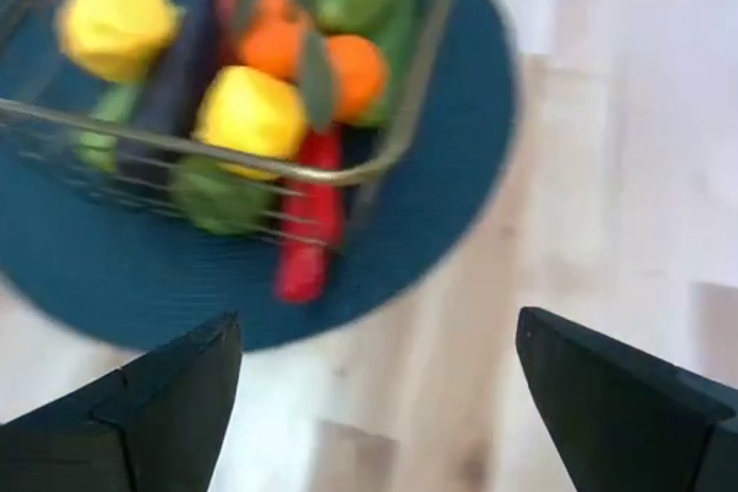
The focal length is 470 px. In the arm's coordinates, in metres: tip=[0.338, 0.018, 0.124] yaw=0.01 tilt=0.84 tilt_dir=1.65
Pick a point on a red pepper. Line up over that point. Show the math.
Red pepper: at (310, 222)
Where the gripper would land: (379, 417)
Gap right in the picture ≈ -0.031 m
Gap up in the picture ≈ 0.089 m
Picture right, in the arm's axes = (cos(yaw), sin(yaw)) = (cos(0.01), sin(0.01)) = (1.000, 0.010)
Picture up, in the arm's axes = (-sin(yaw), cos(yaw)) = (-0.010, 1.000)
Move = gap right × picture right + gap up × picture up = -0.031 × (1.000, 0.010) + 0.089 × (-0.010, 1.000) = (-0.032, 0.089) m
New position = tip + move = (0.338, 0.018) + (-0.032, 0.089) = (0.306, 0.107) m
Length of the move = √((-0.032)² + 0.089²) = 0.095 m
Lined up to begin with (within 0.02 m)? 0.095 ≥ 0.02, so no
